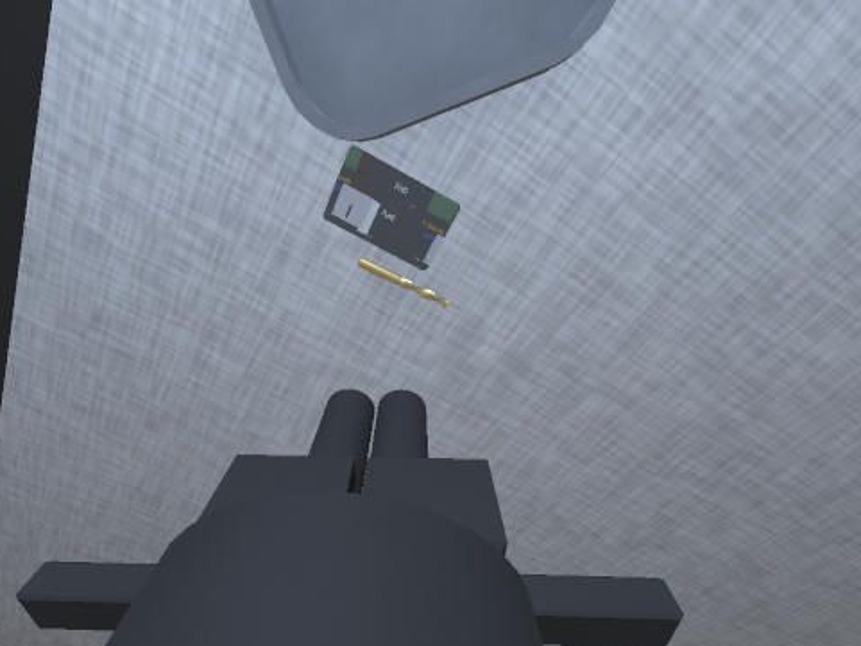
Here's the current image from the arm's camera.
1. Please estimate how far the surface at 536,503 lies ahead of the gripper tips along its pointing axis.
19.0 centimeters
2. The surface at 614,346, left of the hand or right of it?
Right
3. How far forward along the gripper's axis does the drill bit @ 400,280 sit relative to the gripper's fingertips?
19.2 centimeters
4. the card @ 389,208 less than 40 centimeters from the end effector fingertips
Yes
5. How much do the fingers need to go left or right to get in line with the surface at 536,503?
Right 13.8 centimeters
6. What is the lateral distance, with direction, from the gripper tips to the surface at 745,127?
Right 21.7 centimeters
